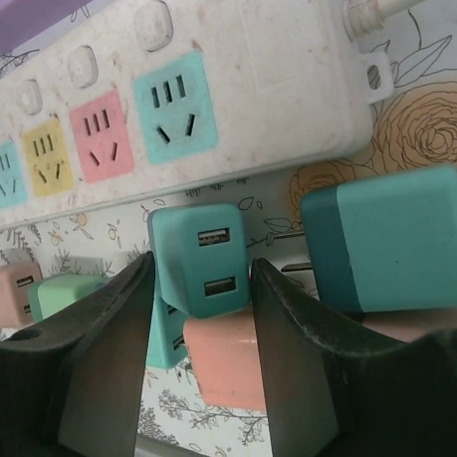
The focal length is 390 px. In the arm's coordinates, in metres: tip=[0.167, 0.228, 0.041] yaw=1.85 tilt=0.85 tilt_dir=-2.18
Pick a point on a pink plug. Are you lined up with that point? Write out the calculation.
Pink plug: pixel (220, 377)
Spot straight below the gripper: (202, 266)
Offset right in the picture ≈ 0.006 m
Offset up in the picture ≈ -0.048 m
Picture right, in the arm's axes = (cos(yaw), sin(yaw)) = (cos(1.85), sin(1.85)) = (-0.276, 0.961)
Picture up, in the arm's axes = (-sin(yaw), cos(yaw)) = (-0.961, -0.276)
Move = offset right * picture right + offset up * picture up = 0.006 * (-0.276, 0.961) + (-0.048) * (-0.961, -0.276) = (0.044, 0.019) m
Goal = tip + move = (0.167, 0.228) + (0.044, 0.019) = (0.211, 0.247) m
Length of the move = sqrt(0.044^2 + 0.019^2) = 0.048 m
Lined up (within 0.02 m)? 0.048 >= 0.02, so no
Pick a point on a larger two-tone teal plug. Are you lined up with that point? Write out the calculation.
Larger two-tone teal plug: pixel (389, 243)
Spot straight below the gripper: (202, 266)
Offset right in the picture ≈ 0.063 m
Offset up in the picture ≈ 0.019 m
Picture right, in the arm's axes = (cos(yaw), sin(yaw)) = (cos(1.85), sin(1.85)) = (-0.276, 0.961)
Picture up, in the arm's axes = (-sin(yaw), cos(yaw)) = (-0.961, -0.276)
Move = offset right * picture right + offset up * picture up = 0.063 * (-0.276, 0.961) + 0.019 * (-0.961, -0.276) = (-0.036, 0.055) m
Goal = tip + move = (0.167, 0.228) + (-0.036, 0.055) = (0.131, 0.283) m
Length of the move = sqrt((-0.036)^2 + 0.055^2) = 0.066 m
Lined up (within 0.02 m)? 0.066 >= 0.02, so no
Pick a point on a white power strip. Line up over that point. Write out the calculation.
White power strip: pixel (285, 69)
Spot straight below the gripper: (202, 266)
Offset right in the picture ≈ 0.029 m
Offset up in the picture ≈ 0.070 m
Picture right, in the arm's axes = (cos(yaw), sin(yaw)) = (cos(1.85), sin(1.85)) = (-0.276, 0.961)
Picture up, in the arm's axes = (-sin(yaw), cos(yaw)) = (-0.961, -0.276)
Move = offset right * picture right + offset up * picture up = 0.029 * (-0.276, 0.961) + 0.070 * (-0.961, -0.276) = (-0.075, 0.009) m
Goal = tip + move = (0.167, 0.228) + (-0.075, 0.009) = (0.092, 0.237) m
Length of the move = sqrt((-0.075)^2 + 0.009^2) = 0.076 m
Already lined up (within 0.02 m)? 0.076 >= 0.02, so no
